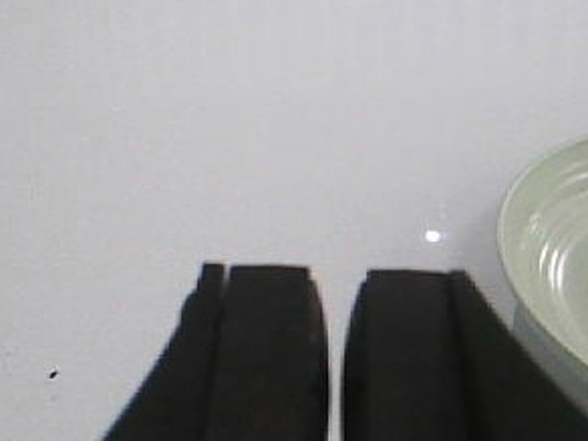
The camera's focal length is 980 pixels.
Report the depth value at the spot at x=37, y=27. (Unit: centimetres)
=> 63 cm
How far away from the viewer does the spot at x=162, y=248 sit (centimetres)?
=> 43 cm
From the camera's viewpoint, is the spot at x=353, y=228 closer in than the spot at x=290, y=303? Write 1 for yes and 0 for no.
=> 0
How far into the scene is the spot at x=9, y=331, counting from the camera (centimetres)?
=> 39 cm
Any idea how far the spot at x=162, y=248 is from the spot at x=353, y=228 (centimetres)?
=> 8 cm
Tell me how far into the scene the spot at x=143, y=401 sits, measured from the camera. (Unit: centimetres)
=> 9 cm
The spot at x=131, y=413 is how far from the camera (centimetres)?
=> 9 cm
